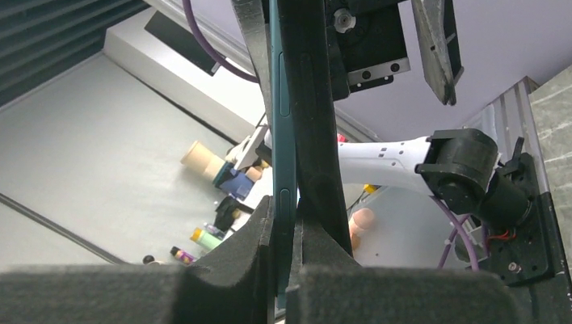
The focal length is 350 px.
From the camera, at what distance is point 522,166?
1.536 ft

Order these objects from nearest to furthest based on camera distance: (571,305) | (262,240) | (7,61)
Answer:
(262,240) < (571,305) < (7,61)

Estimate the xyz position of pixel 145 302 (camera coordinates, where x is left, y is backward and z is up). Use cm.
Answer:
(1.3, -3.2, -1.3)

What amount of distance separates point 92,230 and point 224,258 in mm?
2804

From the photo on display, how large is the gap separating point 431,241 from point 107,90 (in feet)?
10.706

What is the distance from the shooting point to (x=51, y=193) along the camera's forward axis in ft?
8.241

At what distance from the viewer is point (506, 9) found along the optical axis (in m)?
0.541

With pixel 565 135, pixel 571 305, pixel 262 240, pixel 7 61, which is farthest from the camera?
pixel 7 61

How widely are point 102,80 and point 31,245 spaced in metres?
1.549

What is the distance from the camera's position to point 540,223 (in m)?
0.392

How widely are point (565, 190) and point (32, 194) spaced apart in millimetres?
2917

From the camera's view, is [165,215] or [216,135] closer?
[165,215]

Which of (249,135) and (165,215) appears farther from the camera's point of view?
(249,135)

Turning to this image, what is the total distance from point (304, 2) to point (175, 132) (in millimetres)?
3339

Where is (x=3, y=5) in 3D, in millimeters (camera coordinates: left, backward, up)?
(1785, -2279, 992)

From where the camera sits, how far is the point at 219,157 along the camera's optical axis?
311.7cm

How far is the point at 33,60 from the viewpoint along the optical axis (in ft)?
8.964

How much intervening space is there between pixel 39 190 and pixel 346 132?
2.514 metres

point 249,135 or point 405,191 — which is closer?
point 405,191

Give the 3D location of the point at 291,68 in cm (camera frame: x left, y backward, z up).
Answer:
(-0.2, -9.8, 2.6)

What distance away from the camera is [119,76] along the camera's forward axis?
3.315 m

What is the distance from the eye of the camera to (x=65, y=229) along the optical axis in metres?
2.421

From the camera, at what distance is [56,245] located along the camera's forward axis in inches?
92.93
